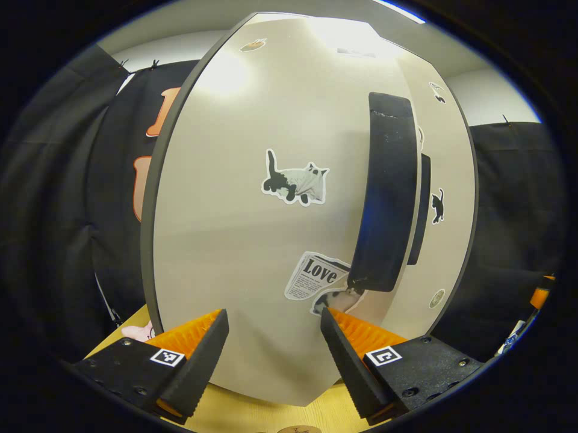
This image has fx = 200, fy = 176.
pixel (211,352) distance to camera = 8.7 cm
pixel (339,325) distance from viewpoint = 11.1 cm
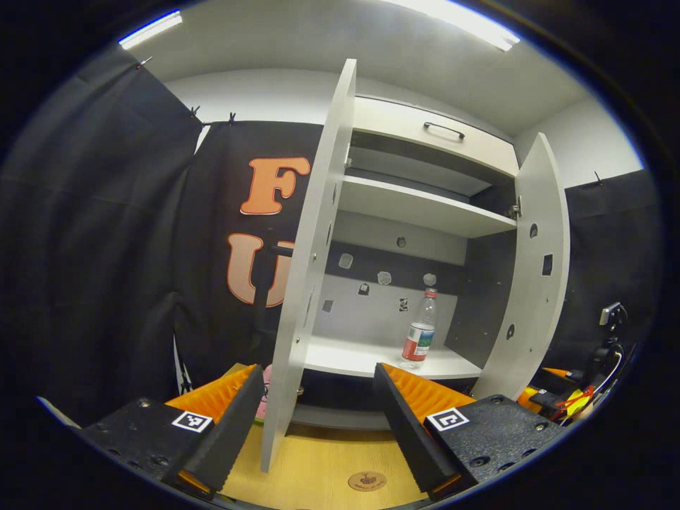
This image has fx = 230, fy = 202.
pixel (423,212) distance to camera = 57.1 cm
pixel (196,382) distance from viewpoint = 79.0 cm
